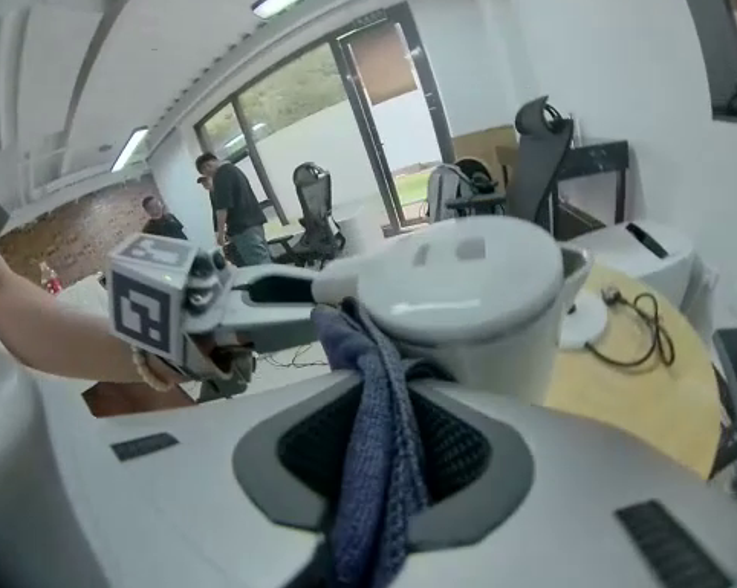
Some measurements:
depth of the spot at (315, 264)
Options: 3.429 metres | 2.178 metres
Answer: 2.178 metres
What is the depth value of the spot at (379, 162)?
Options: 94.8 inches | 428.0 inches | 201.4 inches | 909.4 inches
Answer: 94.8 inches
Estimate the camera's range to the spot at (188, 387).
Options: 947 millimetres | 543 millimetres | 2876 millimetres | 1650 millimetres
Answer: 1650 millimetres
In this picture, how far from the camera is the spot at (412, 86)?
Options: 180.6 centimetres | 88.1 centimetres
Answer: 180.6 centimetres
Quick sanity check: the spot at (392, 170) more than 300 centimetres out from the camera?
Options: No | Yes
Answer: No
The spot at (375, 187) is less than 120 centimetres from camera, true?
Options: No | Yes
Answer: No
